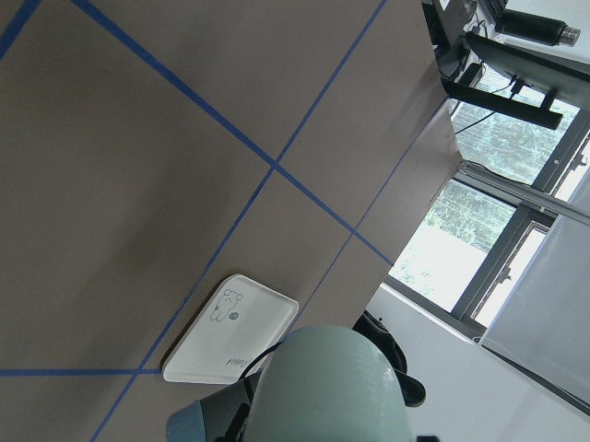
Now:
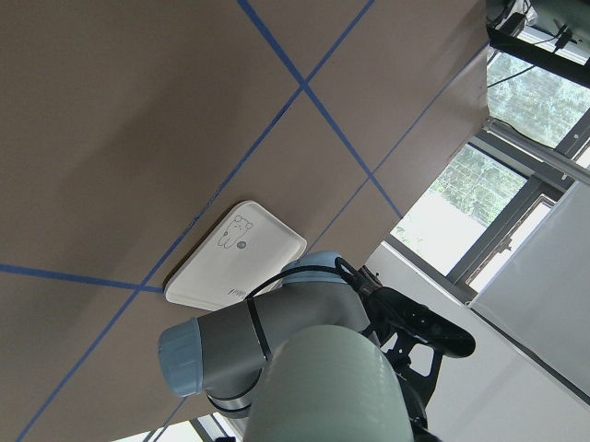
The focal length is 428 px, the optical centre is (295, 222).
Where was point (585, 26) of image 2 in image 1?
[532, 75]
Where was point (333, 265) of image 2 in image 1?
hidden
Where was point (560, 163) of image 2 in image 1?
[539, 198]
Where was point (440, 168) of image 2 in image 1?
[423, 213]
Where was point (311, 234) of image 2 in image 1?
[302, 295]
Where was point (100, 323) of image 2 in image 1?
[101, 412]
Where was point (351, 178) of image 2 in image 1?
[335, 237]
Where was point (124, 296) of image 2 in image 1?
[124, 382]
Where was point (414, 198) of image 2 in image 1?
[402, 245]
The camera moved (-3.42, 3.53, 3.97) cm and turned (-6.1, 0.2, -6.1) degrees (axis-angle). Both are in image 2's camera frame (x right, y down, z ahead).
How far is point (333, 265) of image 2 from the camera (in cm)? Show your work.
In image 1: hidden, so can't triangulate
Estimated depth ≈ 48.7 cm
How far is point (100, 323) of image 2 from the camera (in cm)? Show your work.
In image 1: (101, 412)
Lens distortion: small
With the camera's turn undone = (101, 412) rotated by (6.1, -0.2, 6.1) degrees = (90, 339)
Shift in y = 339 - 323 = 16 px
Pixels from centre = 339 - 222 = 117 px
Depth = (focal length * move down - pixels from centre * move ahead) / shift = (428 * 3.53 - 117 * 3.97) / 16 = (1510.84 - 464.49) / 16 = 1046.35 / 16 = 65.4 cm
